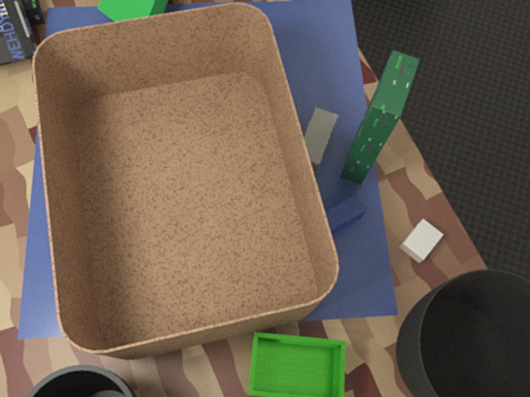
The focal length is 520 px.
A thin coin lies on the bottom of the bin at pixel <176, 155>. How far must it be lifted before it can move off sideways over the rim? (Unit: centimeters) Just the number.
12
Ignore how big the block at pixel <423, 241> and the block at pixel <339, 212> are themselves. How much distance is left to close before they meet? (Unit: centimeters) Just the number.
5
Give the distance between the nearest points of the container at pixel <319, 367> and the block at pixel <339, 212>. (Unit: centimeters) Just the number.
11
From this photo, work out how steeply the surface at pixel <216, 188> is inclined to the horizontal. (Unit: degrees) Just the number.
0
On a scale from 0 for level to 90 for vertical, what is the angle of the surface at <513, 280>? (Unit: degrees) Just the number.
89
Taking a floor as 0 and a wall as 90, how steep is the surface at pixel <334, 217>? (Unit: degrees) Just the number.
0
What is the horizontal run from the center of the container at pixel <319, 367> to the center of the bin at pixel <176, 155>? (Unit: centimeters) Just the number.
21
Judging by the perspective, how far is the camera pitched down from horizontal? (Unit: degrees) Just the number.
70
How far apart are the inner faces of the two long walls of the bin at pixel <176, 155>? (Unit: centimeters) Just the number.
23
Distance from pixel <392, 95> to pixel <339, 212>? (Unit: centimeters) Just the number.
15
